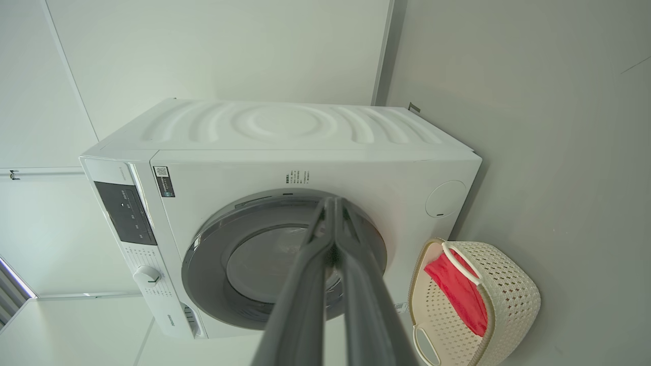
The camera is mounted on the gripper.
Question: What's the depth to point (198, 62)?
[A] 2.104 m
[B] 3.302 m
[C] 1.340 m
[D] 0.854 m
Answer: D

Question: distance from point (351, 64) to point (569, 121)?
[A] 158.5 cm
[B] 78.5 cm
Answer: B

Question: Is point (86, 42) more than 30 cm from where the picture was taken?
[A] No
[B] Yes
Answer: B

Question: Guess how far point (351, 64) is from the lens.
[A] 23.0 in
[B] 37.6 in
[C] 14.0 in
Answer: B

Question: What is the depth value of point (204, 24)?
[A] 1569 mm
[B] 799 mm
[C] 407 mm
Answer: B

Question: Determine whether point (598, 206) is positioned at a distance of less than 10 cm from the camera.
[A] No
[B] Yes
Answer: A

